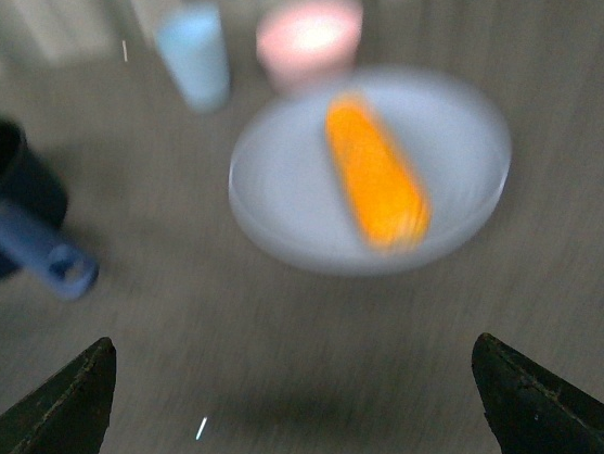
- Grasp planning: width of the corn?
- Roughly 2.0 in.
